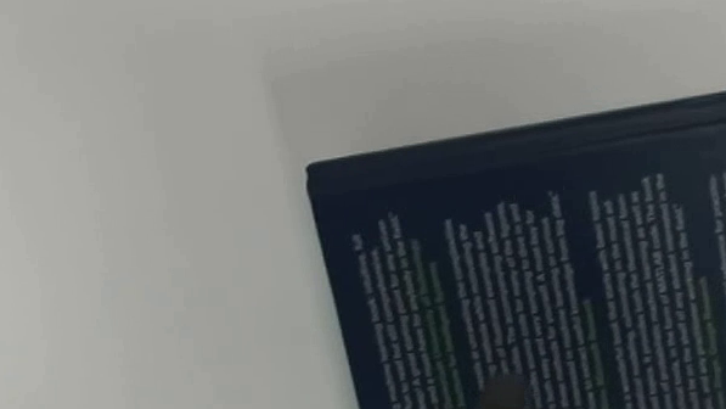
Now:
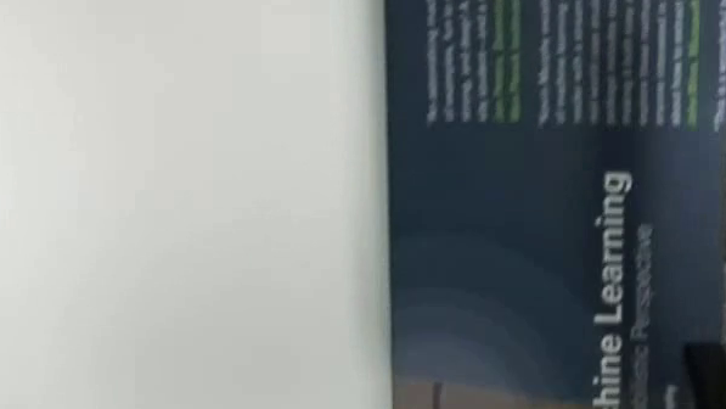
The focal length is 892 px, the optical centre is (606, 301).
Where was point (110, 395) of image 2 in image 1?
out of view
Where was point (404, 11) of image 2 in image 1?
[370, 394]
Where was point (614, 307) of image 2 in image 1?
out of view
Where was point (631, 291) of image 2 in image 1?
out of view
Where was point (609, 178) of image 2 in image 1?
out of view
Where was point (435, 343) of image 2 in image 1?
out of view
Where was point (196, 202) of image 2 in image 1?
out of view
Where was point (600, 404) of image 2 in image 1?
out of view
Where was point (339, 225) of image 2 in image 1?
out of view
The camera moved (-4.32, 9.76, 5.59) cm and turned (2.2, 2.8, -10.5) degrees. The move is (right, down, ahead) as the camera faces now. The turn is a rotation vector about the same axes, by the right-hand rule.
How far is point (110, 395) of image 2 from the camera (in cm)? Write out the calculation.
In image 1: out of view, so can't triangulate
Depth by eye ~ 26.0 cm
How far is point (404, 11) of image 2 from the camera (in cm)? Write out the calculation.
In image 1: (370, 394)
Lens distortion: small
With the camera's turn undone = (370, 394) rotated by (-2.2, -2.8, 10.5) degrees = (305, 381)
Parallax in y = 381 - 11 = 370 px
Pixels from centre = 381 - 301 = 80 px
Depth = (focal length * move down - pixels from centre * move ahead) / parallax = (892 * 9.76 - 80 * 5.59) / 370 = (8705.92 - 447.2) / 370 = 8258.72 / 370 = 22.3 cm
